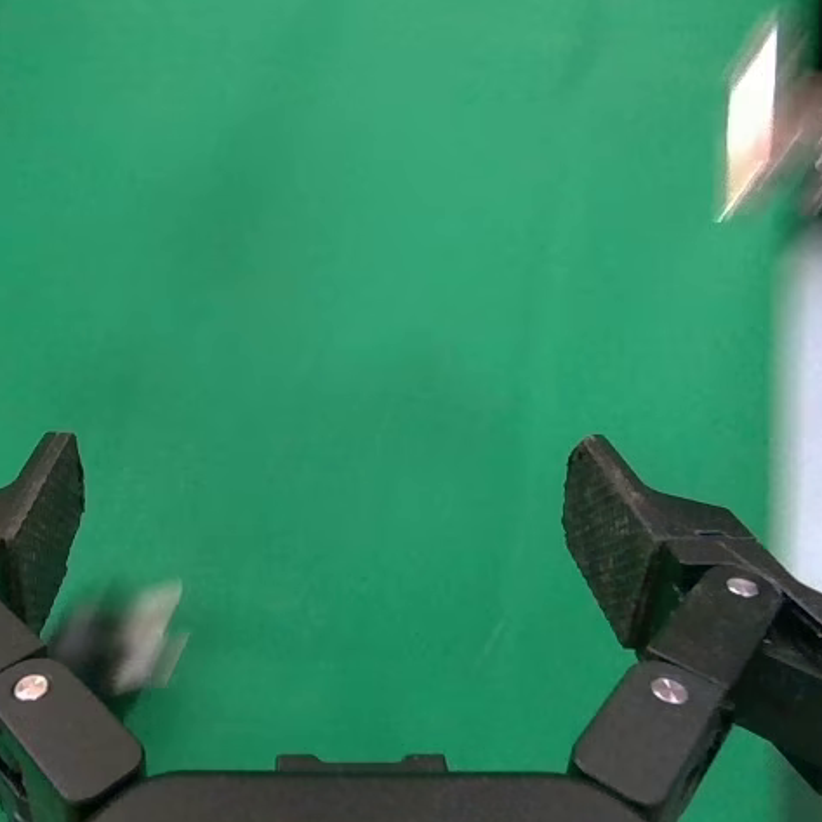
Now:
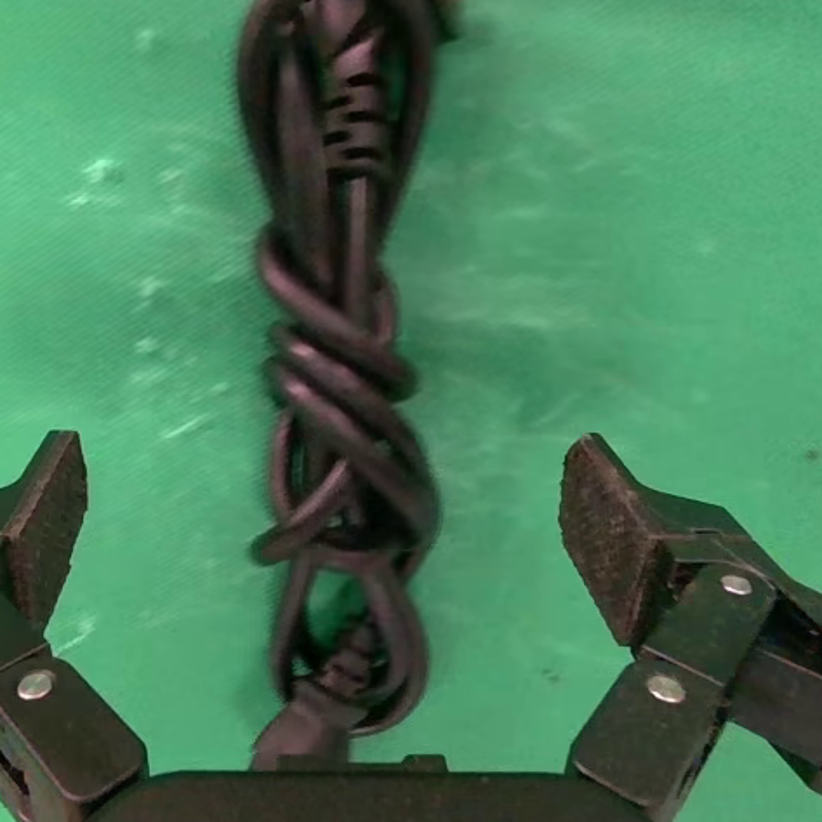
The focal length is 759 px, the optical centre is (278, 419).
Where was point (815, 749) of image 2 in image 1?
on the gripper
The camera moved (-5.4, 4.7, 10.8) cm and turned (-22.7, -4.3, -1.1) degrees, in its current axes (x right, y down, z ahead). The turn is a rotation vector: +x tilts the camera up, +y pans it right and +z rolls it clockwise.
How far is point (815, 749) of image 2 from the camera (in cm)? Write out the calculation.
Match in image 1: it moves with the camera, so can't triangulate
Depth by eye ~ 10.1 cm
